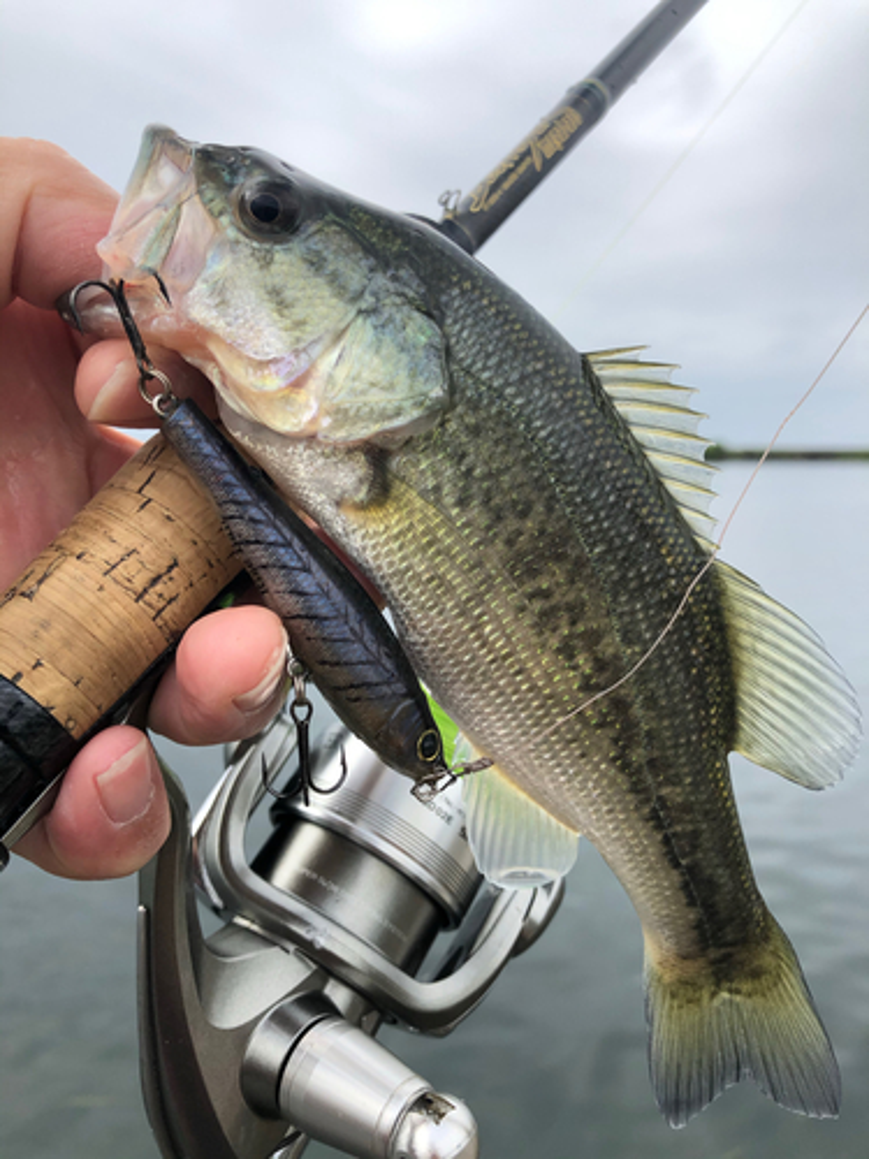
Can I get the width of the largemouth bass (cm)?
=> 6.6
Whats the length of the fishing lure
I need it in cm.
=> 10.2
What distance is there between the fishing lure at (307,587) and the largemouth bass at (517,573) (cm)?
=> 4.0
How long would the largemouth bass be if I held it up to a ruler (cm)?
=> 21.8
